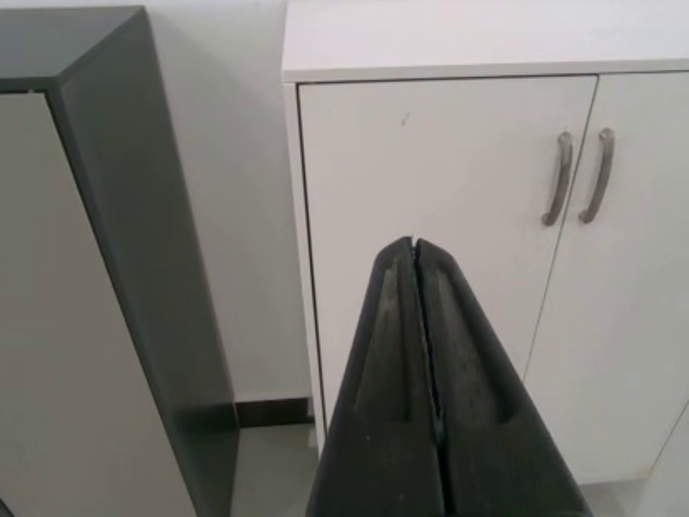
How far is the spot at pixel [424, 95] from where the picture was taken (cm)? 50.1 cm
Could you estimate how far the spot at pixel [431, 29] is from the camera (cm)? 59.3 cm
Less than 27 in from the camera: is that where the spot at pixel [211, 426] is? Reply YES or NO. NO
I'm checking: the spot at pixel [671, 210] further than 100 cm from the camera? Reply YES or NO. NO
